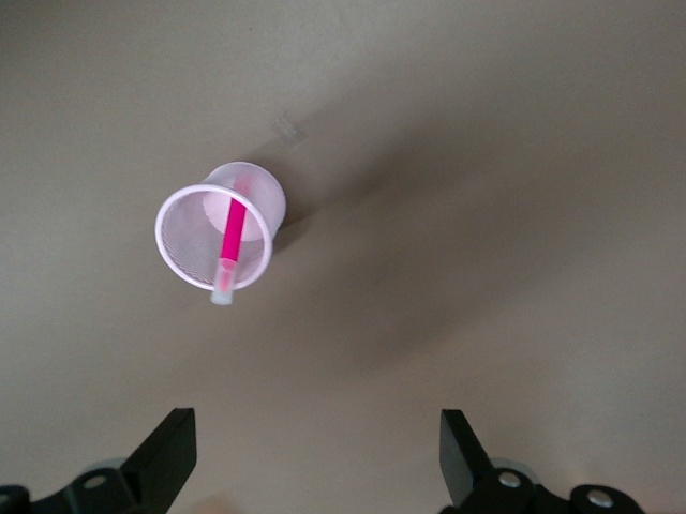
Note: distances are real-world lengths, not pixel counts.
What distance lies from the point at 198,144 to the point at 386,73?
18.1 cm

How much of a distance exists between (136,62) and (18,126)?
5.24 inches

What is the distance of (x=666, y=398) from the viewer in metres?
0.51

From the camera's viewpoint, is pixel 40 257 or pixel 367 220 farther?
pixel 40 257

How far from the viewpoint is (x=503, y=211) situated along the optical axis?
0.41 meters

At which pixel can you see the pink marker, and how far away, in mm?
(226,248), 336 mm

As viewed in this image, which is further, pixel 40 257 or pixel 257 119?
pixel 40 257

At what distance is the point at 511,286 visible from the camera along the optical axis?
44.3 centimetres

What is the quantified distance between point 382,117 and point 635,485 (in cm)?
62.1

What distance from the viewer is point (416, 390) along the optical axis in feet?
1.68

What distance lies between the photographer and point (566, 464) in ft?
1.86

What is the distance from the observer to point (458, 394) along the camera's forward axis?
0.51 metres

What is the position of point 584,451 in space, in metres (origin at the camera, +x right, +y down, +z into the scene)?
(0.321, 0.256, 0.554)

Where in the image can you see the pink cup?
(220, 226)

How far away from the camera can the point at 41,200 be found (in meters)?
0.41

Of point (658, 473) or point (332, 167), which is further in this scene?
point (658, 473)

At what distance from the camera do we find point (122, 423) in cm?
54.9

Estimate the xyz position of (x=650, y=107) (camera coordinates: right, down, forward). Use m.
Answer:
(0.266, -0.135, 0.360)

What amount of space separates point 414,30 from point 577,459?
574 mm
